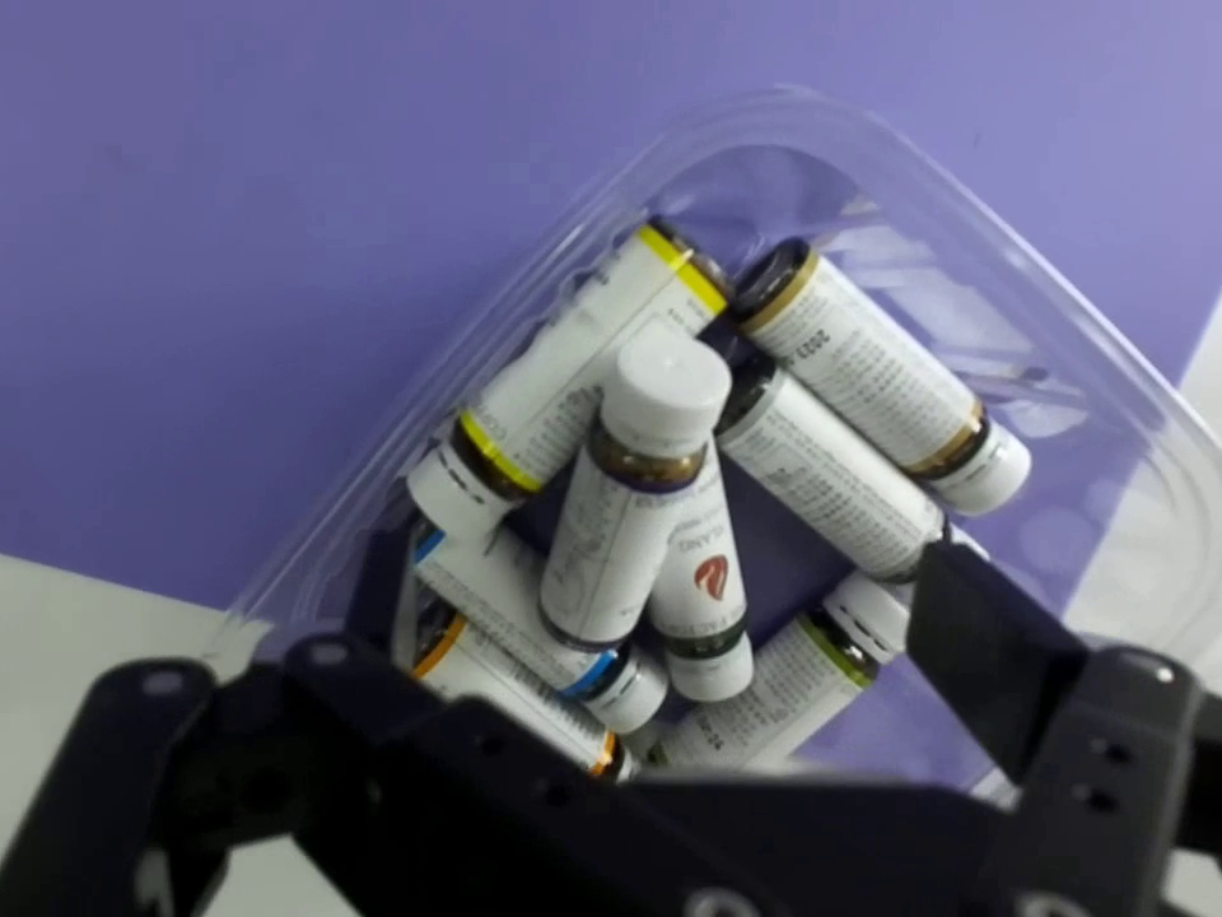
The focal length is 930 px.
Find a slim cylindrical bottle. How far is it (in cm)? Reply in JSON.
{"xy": [802, 310], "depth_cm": 20.5}
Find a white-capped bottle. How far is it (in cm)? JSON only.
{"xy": [485, 469], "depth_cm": 19.5}
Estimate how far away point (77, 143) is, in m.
0.224
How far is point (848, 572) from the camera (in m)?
0.245
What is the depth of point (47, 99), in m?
0.222
